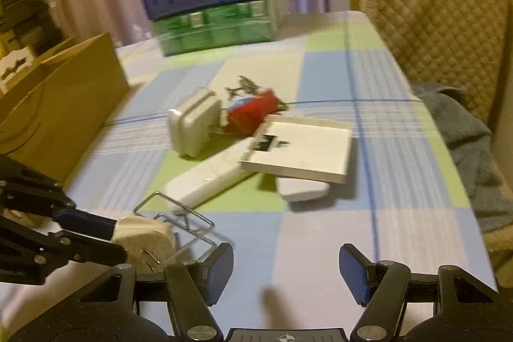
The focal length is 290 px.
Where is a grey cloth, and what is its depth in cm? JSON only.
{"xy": [466, 137], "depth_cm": 58.8}
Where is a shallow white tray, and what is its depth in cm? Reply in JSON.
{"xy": [296, 147], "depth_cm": 27.1}
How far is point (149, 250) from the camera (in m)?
0.20
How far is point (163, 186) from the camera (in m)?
0.29
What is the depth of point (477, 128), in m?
0.58
